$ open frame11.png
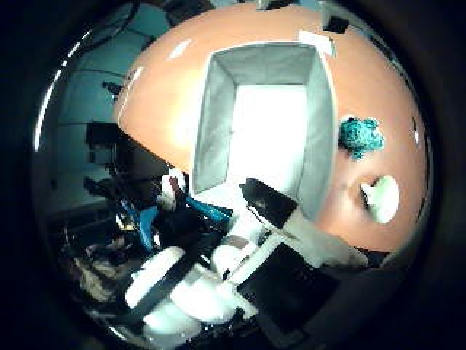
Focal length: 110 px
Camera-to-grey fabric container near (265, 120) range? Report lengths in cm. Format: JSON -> {"result_cm": 28.4}
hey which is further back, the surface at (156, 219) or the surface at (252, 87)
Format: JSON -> {"result": "surface at (156, 219)"}
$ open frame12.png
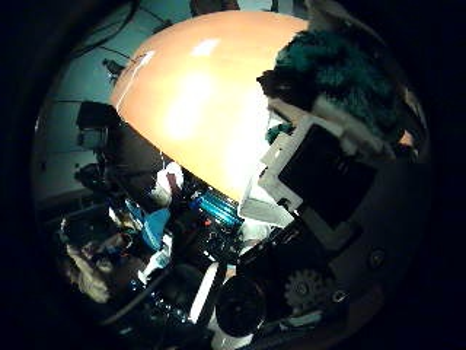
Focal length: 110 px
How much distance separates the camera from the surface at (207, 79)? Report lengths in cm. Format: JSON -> {"result_cm": 43.8}
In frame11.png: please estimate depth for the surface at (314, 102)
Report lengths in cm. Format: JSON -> {"result_cm": 17.6}
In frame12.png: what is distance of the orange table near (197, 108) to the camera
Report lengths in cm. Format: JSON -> {"result_cm": 47.0}
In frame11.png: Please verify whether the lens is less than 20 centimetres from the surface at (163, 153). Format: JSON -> {"result": false}
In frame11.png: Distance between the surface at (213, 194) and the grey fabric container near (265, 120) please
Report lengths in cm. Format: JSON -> {"result_cm": 24.5}
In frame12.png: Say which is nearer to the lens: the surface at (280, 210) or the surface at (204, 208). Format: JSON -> {"result": "surface at (280, 210)"}
